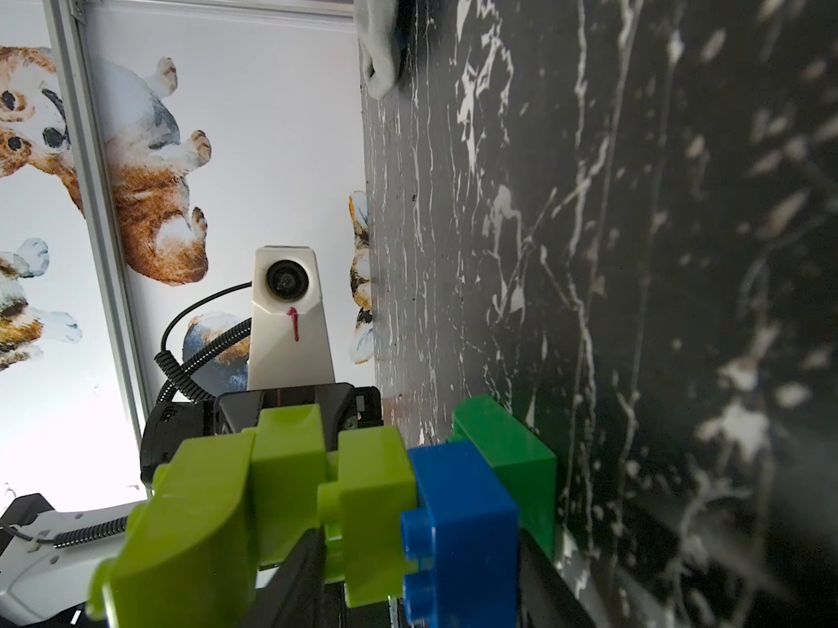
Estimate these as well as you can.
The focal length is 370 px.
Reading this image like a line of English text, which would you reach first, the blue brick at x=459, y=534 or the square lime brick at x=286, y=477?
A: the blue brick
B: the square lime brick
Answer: B
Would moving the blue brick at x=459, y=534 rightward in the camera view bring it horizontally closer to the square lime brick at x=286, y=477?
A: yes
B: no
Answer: B
